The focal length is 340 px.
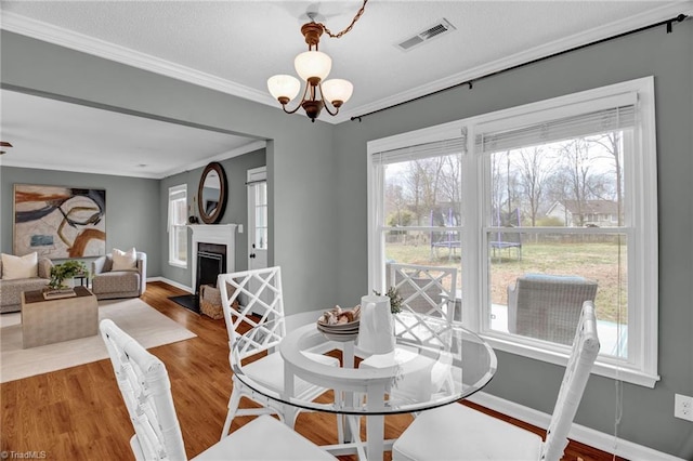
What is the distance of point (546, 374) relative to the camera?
2305 mm

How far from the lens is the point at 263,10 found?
1883mm

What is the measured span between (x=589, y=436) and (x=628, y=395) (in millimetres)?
353

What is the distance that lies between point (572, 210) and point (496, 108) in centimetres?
89

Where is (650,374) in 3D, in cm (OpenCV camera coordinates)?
(169, 80, 191)

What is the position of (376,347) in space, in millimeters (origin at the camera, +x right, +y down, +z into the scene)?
(134, 527, 1543)

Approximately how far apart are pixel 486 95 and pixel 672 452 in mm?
2440

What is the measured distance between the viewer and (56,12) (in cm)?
191

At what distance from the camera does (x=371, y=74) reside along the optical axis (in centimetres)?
268

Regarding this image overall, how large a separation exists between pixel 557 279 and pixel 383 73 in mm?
1953

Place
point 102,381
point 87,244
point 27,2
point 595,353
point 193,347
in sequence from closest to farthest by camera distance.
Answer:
point 595,353
point 27,2
point 102,381
point 193,347
point 87,244

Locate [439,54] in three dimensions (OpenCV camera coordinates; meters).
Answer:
(0.64, -1.22, 2.39)

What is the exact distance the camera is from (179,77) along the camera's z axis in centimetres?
260

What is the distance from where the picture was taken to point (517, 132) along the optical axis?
2434 mm

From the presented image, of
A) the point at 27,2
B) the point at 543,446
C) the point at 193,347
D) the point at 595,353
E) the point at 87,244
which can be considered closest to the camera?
the point at 595,353

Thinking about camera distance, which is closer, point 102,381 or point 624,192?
point 624,192

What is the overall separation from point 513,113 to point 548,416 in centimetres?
207

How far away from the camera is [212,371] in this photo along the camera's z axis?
3.19m

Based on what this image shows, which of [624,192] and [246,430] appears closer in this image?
[246,430]

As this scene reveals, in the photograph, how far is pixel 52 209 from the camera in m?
6.61

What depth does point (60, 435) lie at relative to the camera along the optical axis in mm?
2219

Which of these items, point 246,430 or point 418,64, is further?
point 418,64

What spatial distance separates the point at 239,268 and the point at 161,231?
12.6 ft
